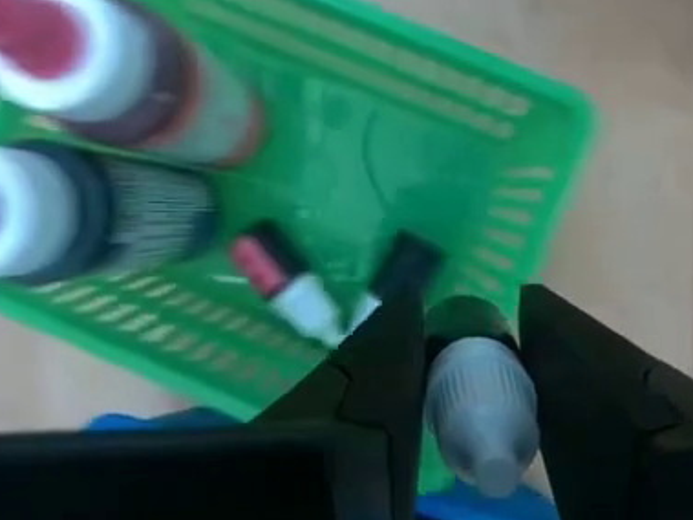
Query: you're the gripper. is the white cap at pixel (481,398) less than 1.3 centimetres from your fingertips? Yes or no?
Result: no
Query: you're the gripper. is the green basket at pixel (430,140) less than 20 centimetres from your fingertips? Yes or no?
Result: yes
